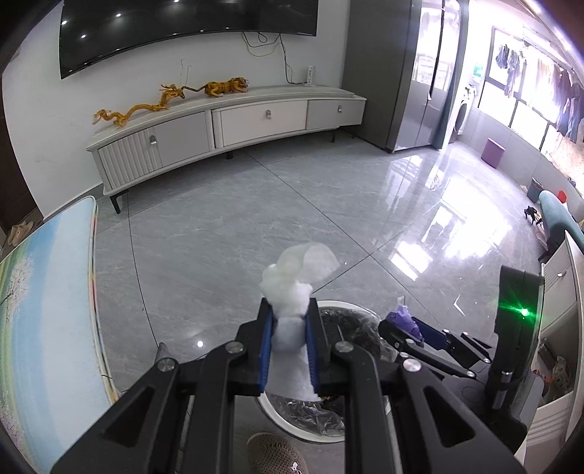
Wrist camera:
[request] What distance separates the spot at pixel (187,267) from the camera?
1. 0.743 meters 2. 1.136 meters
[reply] 1. 0.743 meters
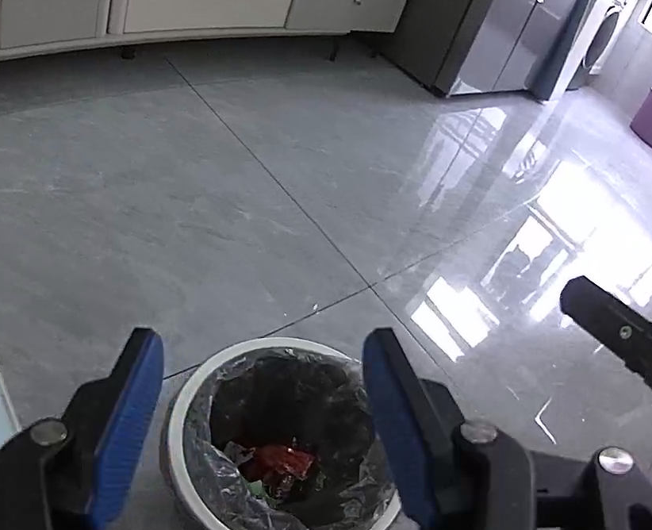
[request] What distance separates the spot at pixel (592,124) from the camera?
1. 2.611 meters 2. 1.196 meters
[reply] 1. 2.611 meters
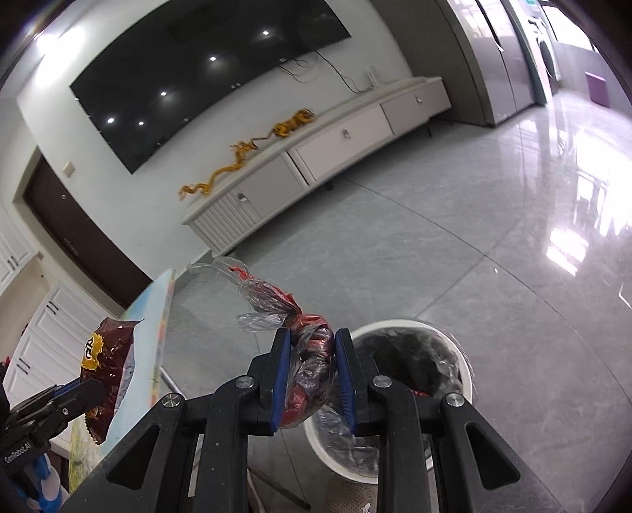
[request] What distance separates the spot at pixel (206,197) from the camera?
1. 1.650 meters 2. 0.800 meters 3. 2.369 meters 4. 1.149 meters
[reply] 4. 1.149 meters
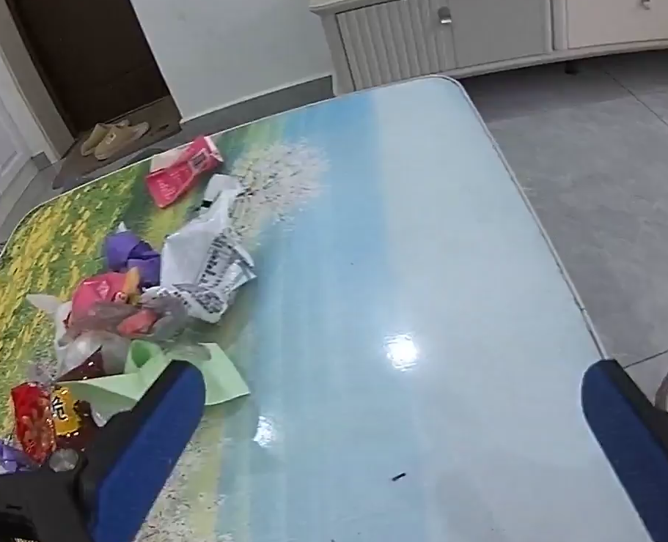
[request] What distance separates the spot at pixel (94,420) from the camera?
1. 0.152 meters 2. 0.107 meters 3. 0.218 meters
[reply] 3. 0.218 meters
